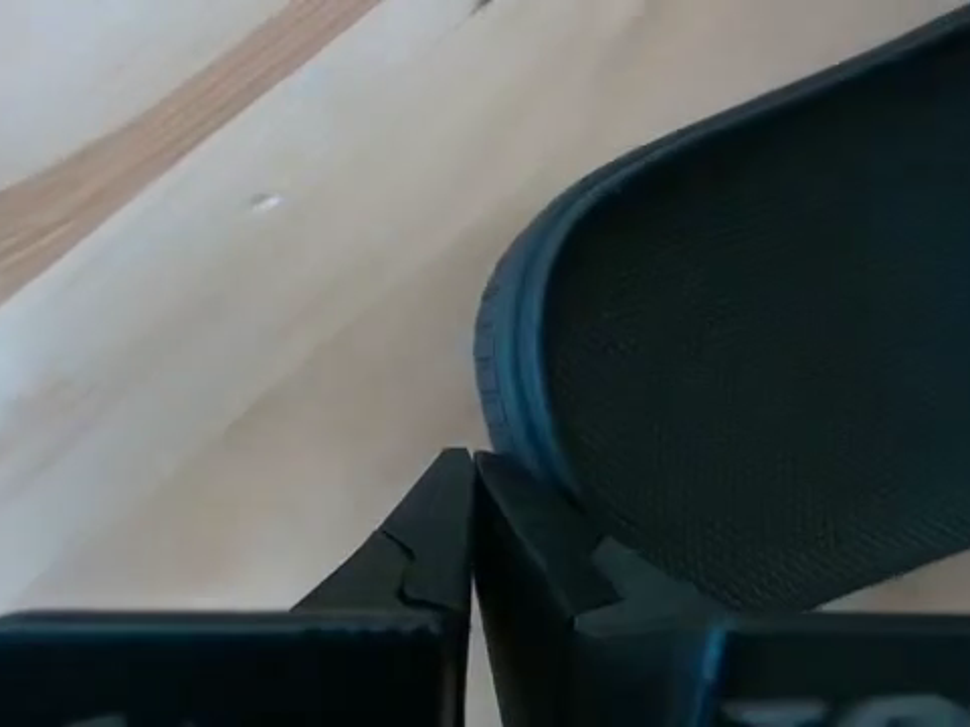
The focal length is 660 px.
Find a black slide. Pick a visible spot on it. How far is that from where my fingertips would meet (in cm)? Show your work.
Where the fingertips would meet: pixel (484, 483), depth ≈ 11.0 cm
Black slide: pixel (770, 324), depth ≈ 12.5 cm
Forward = object depth - fingertip depth = 12.5 - 11.0 = 1.5 cm
Right of the fingertips ≈ 5.6 cm
Down from the fingertips ≈ -2.8 cm
Distance = √(forward² + right² + down²) = √(1.5² + 5.6² + (-2.8)²) = 6.4 cm
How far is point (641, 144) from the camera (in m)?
0.13
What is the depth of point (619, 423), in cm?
12.3
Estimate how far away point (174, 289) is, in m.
0.12
